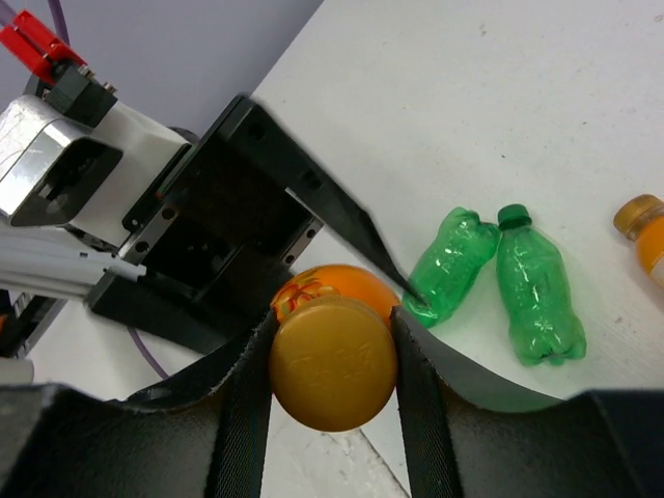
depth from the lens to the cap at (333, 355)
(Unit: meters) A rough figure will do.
0.12
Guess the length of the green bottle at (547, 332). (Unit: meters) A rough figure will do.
0.16
